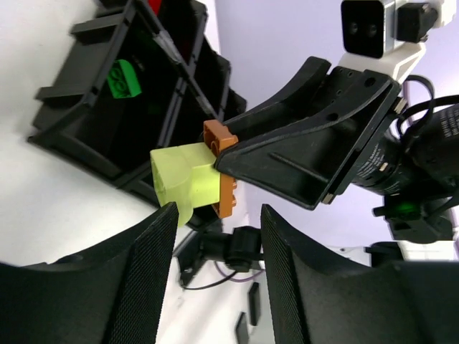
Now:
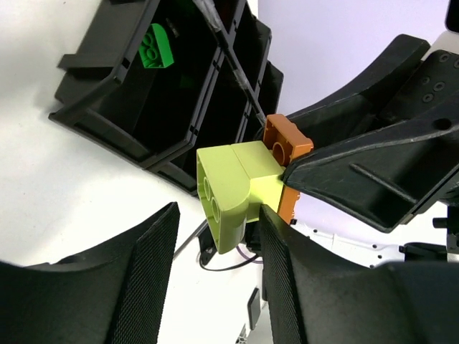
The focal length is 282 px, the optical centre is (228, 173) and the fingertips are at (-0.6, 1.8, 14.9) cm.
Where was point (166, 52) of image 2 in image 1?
[134, 84]
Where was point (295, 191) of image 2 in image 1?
[230, 179]
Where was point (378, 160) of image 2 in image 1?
[292, 150]
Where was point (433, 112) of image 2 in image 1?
[327, 109]
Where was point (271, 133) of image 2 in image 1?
[208, 135]
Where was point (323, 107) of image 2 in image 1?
[252, 114]
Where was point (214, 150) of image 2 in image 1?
[164, 150]
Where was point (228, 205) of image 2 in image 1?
[172, 184]
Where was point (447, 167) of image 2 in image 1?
[346, 150]
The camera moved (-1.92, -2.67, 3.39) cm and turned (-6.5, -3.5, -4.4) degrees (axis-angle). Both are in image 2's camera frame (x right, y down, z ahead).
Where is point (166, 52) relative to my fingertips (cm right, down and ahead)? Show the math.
Same point in image 1: (134, 84)
Lens distortion: small
Without the rotation = (134, 84) rotated by (6.5, 3.5, 4.4) degrees = (158, 43)
Disparity in y = 43 - 52 = -9 px, too small to triangulate
Estimated depth ≈ 32.3 cm
Right of the camera ≈ -7.2 cm
Down from the camera ≈ -14.0 cm
Offset = (right, down, depth) - fingertips = (-7.2, -14.0, 32.3) - (-0.6, 1.8, 14.9) = (-6.6, -15.8, 17.4) cm
Would closing now pinch that exact spot? no
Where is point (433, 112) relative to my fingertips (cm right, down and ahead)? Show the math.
Same point in image 1: (327, 109)
Lens distortion: small
Without the rotation = (327, 109) rotated by (6.5, 3.5, 4.4) degrees = (357, 81)
Disparity in x = 357 - 433 = -76 px
Pixels from centre = 357 - 228 = 129 px
Depth = (focal length × move right - pixels from centre × move ahead) / disparity = (282 × (-1.92) - 129 × 3.39) / (-76) = (-541.44 - 437.31) / (-76) = -978.75 / (-76) = 12.9 cm
Right of the camera ≈ 9.5 cm
Down from the camera ≈ -2.9 cm
Offset = (right, down, depth) - fingertips = (9.5, -2.9, 12.9) - (-0.6, 1.8, 14.9) = (10.1, -4.7, -2.0) cm
Would closing now pinch that exact spot? no
